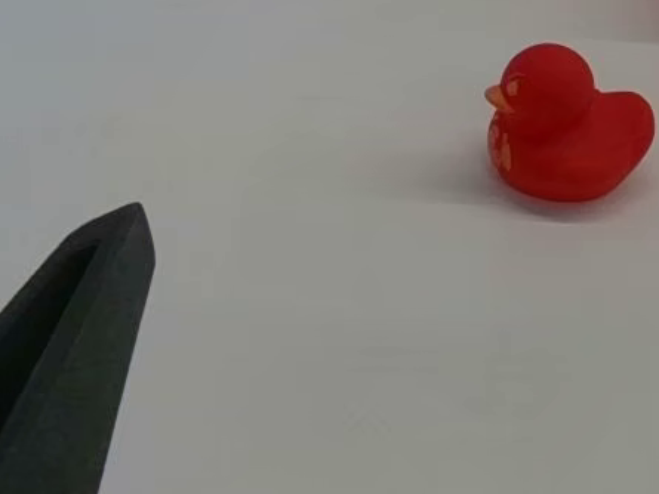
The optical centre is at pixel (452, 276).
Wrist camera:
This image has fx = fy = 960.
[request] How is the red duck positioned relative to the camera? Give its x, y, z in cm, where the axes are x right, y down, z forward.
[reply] (3.5, -4.2, 27.7)
